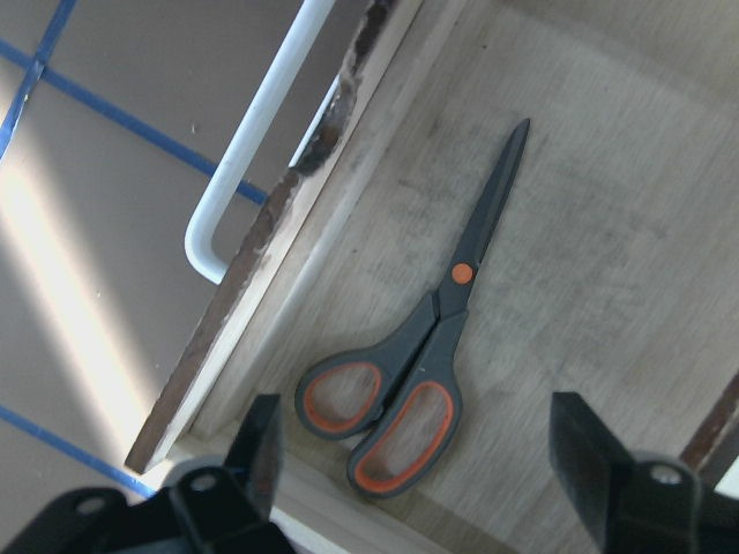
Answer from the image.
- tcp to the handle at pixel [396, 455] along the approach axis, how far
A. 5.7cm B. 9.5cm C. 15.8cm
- B
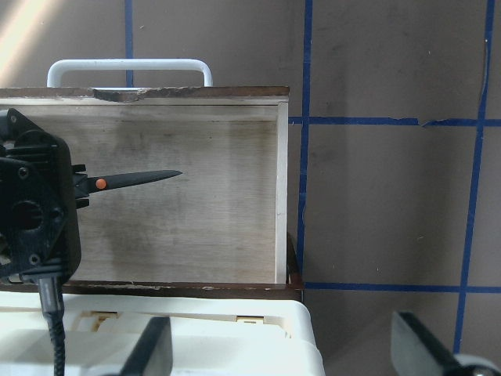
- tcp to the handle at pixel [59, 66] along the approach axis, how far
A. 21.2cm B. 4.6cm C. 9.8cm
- A
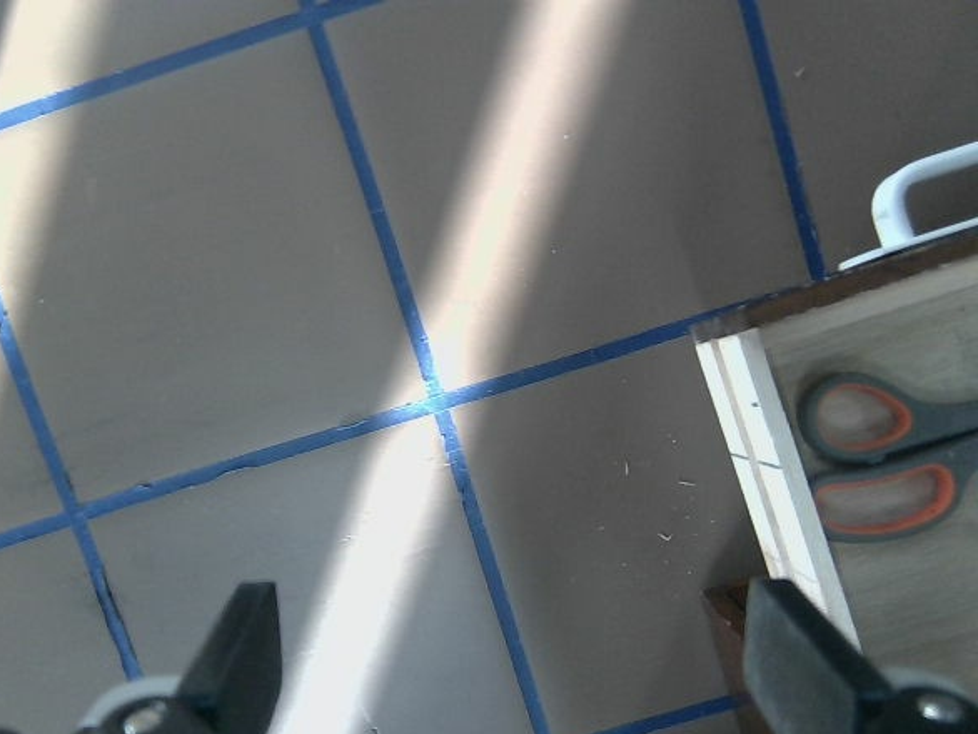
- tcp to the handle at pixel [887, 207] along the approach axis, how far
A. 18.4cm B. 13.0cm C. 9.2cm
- A
